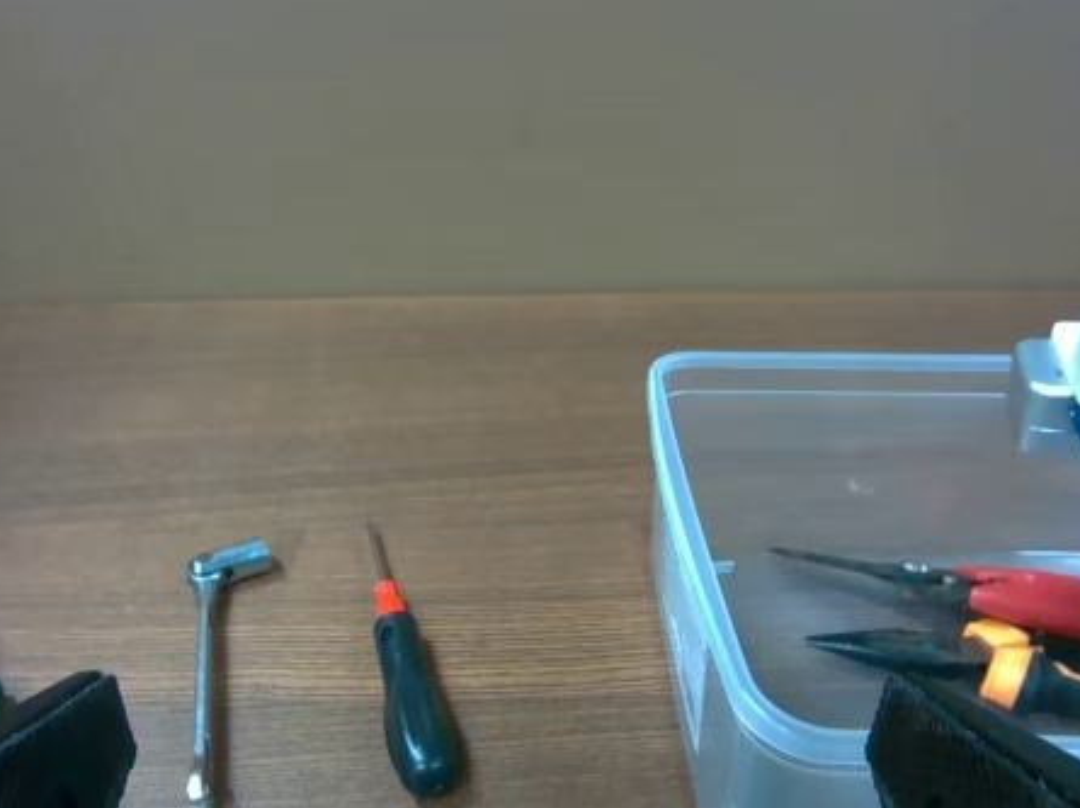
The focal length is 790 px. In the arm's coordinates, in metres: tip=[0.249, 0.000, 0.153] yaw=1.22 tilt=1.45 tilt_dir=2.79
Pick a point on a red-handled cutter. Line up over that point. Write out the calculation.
Red-handled cutter: at (1056, 602)
Spot straight below the gripper: below the image
Offset right in the image ≈ 0.210 m
Offset up in the image ≈ 0.151 m
Image right, in the arm's axes = (cos(yaw), sin(yaw)) = (cos(1.22), sin(1.22)) = (0.344, 0.939)
Image up, in the arm's axes = (-sin(yaw), cos(yaw)) = (-0.939, 0.344)
Move = offset right × image right + offset up × image up = 0.210 × (0.344, 0.939) + 0.151 × (-0.939, 0.344) = (-0.070, 0.249) m
New position = tip + move = (0.249, 0.000) + (-0.070, 0.249) = (0.179, 0.249) m
Distance to move = √((-0.070)² + 0.249²) = 0.259 m
Lined up to begin with (within 0.02 m)? 0.259 ≥ 0.02, so no
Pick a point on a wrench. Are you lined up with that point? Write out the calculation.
Wrench: at (231, 564)
Spot straight below the gripper: below the image
Offset right in the image ≈ -0.121 m
Offset up in the image ≈ 0.199 m
Image right, in the arm's axes = (cos(yaw), sin(yaw)) = (cos(1.22), sin(1.22)) = (0.344, 0.939)
Image up, in the arm's axes = (-sin(yaw), cos(yaw)) = (-0.939, 0.344)
Move = offset right × image right + offset up × image up = -0.121 × (0.344, 0.939) + 0.199 × (-0.939, 0.344) = (-0.228, -0.045) m
New position = tip + move = (0.249, 0.000) + (-0.228, -0.045) = (0.021, -0.045) m
Distance to move = √((-0.228)² + (-0.045)²) = 0.232 m
Lined up (within 0.02 m)? 0.232 ≥ 0.02, so no
